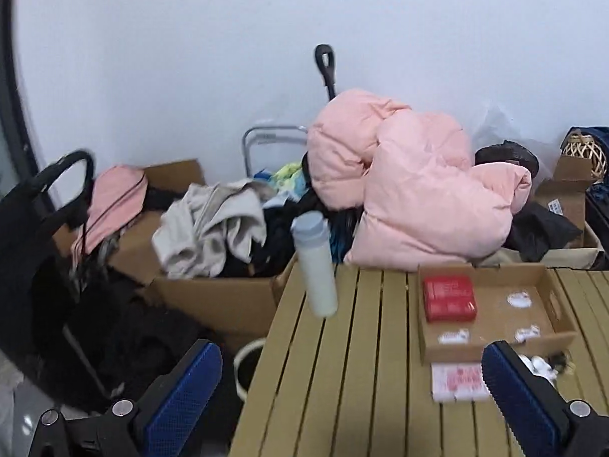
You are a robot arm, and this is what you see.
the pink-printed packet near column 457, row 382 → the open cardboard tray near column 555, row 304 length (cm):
29.5
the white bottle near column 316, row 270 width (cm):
6.2
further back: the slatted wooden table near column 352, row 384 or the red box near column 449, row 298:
red box
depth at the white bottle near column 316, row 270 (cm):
57.6
